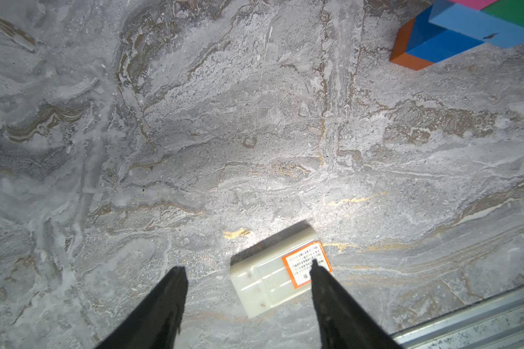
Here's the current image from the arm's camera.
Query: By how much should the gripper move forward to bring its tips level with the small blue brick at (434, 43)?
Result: 12.1 centimeters
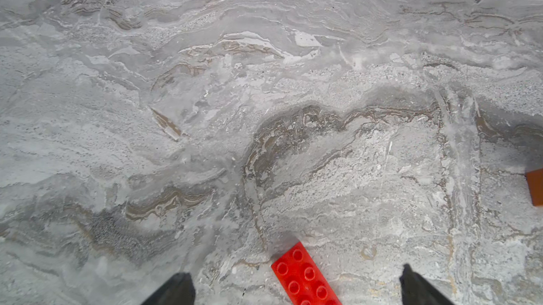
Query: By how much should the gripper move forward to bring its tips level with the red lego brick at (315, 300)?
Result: 5.8 centimeters
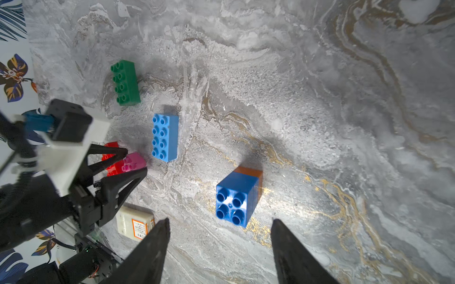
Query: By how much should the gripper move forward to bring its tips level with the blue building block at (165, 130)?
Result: 14.5 centimeters
